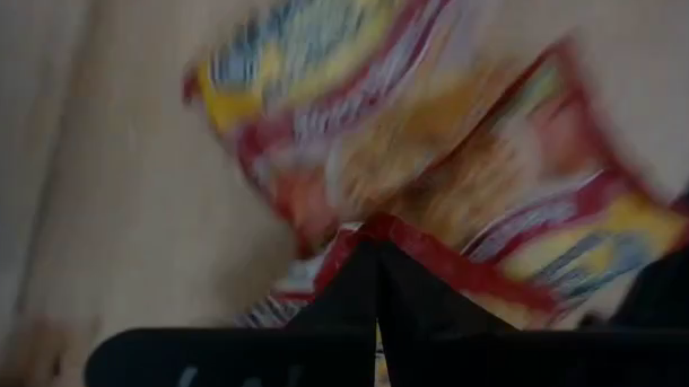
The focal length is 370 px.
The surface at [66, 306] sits 0.199 m from the camera.
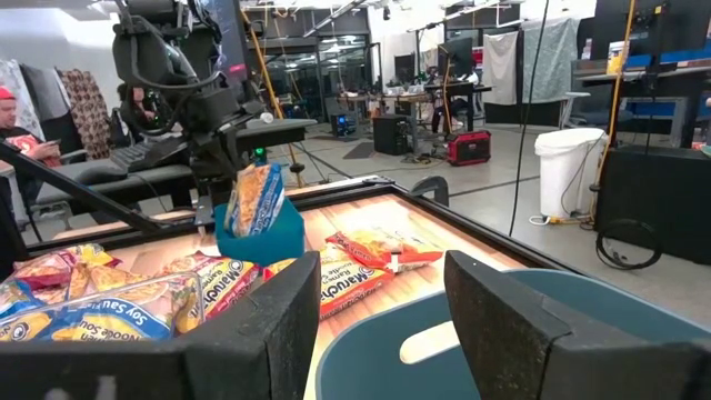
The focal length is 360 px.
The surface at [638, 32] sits 2.207 m from the camera.
